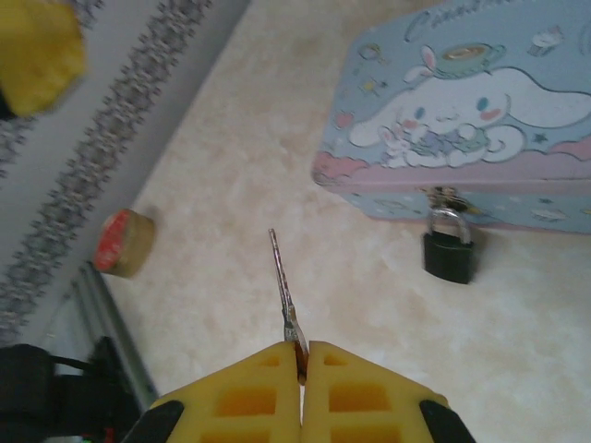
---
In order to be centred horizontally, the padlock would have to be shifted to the left.
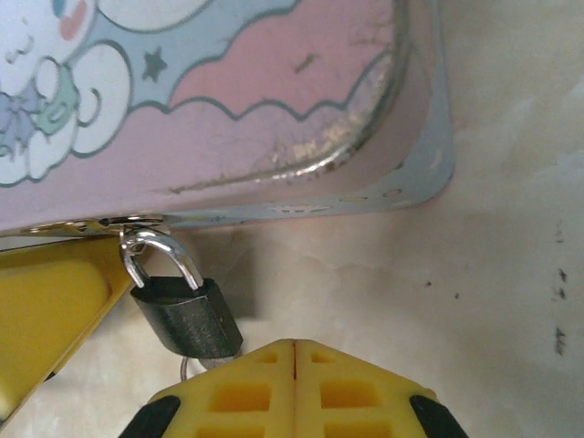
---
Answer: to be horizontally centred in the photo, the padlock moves right.
